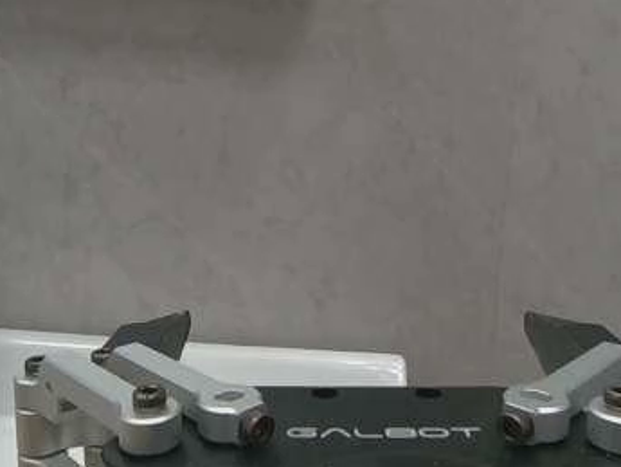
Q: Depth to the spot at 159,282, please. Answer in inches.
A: 24.8
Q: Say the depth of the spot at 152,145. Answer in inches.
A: 23.8
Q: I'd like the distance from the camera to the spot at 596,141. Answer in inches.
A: 24.0
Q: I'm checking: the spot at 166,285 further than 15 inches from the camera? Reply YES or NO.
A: YES
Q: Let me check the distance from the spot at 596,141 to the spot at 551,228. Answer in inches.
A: 3.4
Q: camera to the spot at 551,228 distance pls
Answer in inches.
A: 24.6
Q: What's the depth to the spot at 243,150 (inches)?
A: 23.9
